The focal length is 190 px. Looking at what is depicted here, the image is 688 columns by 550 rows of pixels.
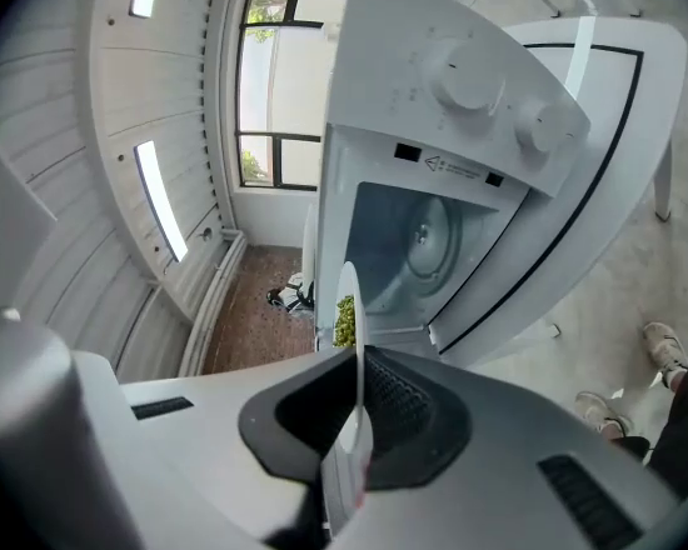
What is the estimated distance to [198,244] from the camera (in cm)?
261.8

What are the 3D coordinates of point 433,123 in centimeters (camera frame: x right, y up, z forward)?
(6.0, 10.5, 9.7)

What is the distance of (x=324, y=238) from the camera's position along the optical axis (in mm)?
210

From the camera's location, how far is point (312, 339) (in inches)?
106.21

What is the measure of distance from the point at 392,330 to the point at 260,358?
2594 mm

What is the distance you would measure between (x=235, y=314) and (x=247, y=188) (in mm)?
2202

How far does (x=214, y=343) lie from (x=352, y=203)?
10.275 feet

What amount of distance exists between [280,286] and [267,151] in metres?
2.324

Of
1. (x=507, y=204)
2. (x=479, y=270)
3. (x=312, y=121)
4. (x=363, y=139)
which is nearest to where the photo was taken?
(x=363, y=139)

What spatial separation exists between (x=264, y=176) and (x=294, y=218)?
37.16 inches

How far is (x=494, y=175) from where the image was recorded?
147 mm

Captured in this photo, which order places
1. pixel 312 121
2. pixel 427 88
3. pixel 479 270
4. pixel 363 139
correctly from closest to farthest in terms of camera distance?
pixel 427 88 → pixel 363 139 → pixel 479 270 → pixel 312 121

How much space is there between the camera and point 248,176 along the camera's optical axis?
304.3 centimetres

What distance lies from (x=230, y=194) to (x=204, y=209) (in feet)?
1.856

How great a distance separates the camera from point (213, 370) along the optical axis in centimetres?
220.6

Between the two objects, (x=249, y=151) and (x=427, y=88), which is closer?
(x=427, y=88)

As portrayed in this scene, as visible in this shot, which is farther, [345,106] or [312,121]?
[312,121]

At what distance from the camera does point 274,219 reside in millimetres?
3387

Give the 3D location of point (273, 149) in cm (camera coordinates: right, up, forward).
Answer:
(-123.5, 207.1, 271.5)

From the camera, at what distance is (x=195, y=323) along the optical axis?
2155 millimetres

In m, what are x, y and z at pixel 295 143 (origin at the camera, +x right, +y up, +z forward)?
(-0.843, 2.146, 2.671)

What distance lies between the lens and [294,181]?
10.426 feet

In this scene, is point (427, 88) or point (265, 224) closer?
point (427, 88)
